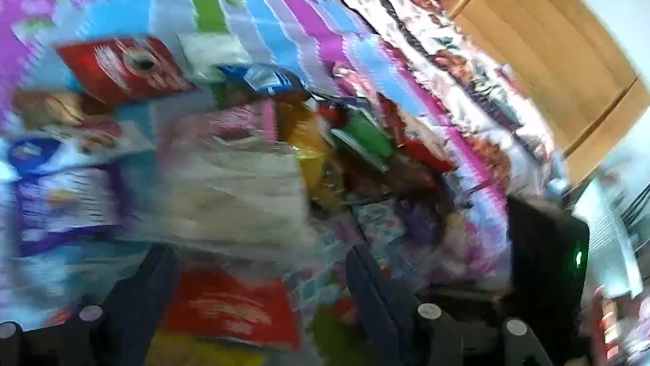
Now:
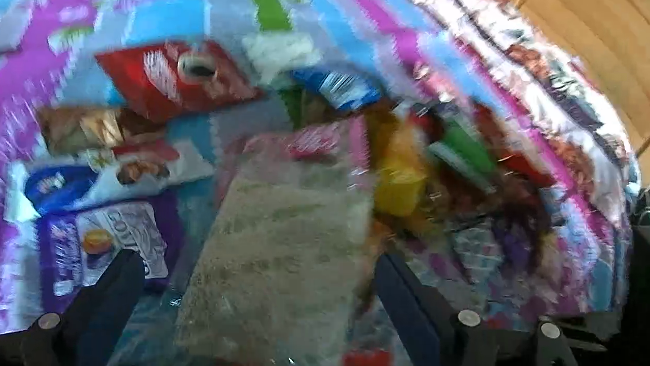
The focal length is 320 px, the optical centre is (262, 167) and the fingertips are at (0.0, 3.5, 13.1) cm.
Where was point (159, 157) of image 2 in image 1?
[108, 133]
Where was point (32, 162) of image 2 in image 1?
[6, 134]
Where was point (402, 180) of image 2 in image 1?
[304, 156]
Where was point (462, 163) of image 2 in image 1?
[360, 146]
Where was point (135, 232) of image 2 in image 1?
[91, 190]
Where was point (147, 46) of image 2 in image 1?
[99, 40]
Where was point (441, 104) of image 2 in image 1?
[355, 99]
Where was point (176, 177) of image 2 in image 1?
[123, 149]
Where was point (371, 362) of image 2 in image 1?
[271, 289]
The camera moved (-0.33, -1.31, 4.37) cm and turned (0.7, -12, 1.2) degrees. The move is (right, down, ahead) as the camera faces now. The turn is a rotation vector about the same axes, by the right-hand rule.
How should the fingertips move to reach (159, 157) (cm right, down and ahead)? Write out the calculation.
Same point in image 1: (108, 133)
Lens distortion: too large to triangulate
Depth ≈ 16.7 cm
Right of the camera ≈ -5.6 cm
Down from the camera ≈ -0.5 cm
From the fingertips = (right, down, depth) - fingertips = (-5.6, -0.5, 16.7) - (0.0, 3.5, 13.1) = (-5.6, -4.0, 3.6) cm
Between the fingers? no
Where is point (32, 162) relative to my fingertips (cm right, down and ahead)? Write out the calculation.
Same point in image 1: (6, 134)
Lens distortion: too large to triangulate
Depth ≈ 13.6 cm
Right of the camera ≈ -12.0 cm
Down from the camera ≈ -0.3 cm
From the fingertips = (right, down, depth) - fingertips = (-12.0, -0.3, 13.6) - (0.0, 3.5, 13.1) = (-12.0, -3.8, 0.5) cm
Between the fingers? no
